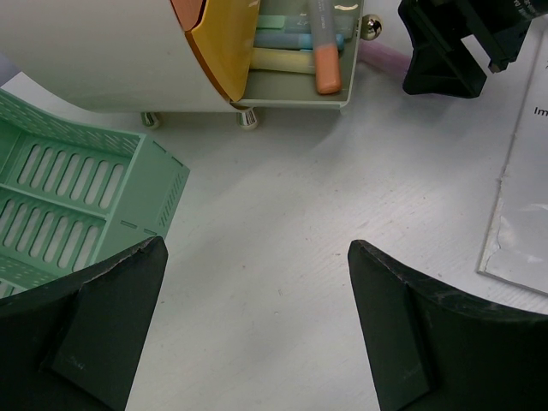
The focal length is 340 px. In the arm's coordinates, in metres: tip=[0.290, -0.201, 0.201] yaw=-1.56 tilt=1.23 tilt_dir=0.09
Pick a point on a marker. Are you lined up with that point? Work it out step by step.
Marker: pixel (322, 21)
Spot straight below the gripper: (305, 288)
Offset right in the image ~ 0.034 m
Offset up in the image ~ 0.254 m
Image right, in the arm's axes = (cos(yaw), sin(yaw)) = (cos(-1.56), sin(-1.56)) = (0.011, -1.000)
Image up, in the arm's axes = (-sin(yaw), cos(yaw)) = (1.000, 0.011)
Move = offset right * image right + offset up * image up = 0.034 * (0.011, -1.000) + 0.254 * (1.000, 0.011) = (0.254, -0.031) m
Goal = tip + move = (0.290, -0.201) + (0.254, -0.031) = (0.544, -0.232) m
Distance to move = sqrt(0.254**2 + (-0.031)**2) = 0.256 m
Lined up (within 0.02 m)? 0.256 >= 0.02, so no
